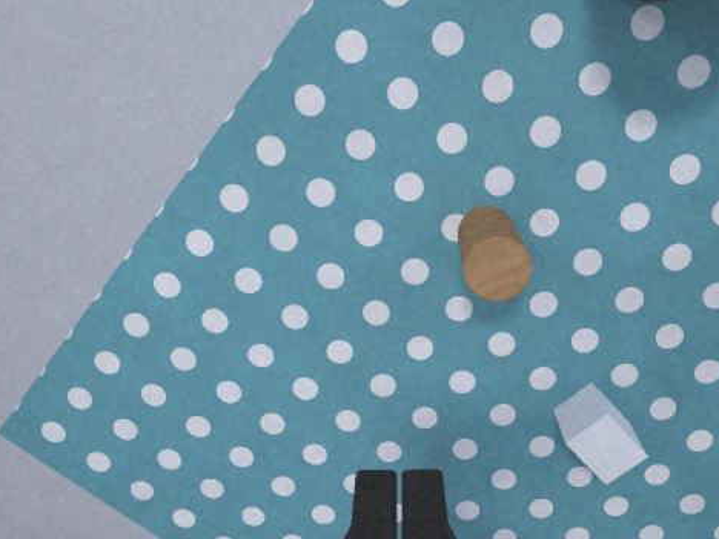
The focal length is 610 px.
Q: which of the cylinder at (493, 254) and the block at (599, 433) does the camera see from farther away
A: The block.
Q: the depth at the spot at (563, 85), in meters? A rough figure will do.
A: 0.32 m.
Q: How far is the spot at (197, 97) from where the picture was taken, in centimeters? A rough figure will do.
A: 113 cm.
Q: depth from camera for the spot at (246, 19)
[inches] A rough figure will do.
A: 43 in.
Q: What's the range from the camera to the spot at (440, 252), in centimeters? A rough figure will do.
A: 36 cm.
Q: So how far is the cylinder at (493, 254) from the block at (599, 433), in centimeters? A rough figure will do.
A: 14 cm.
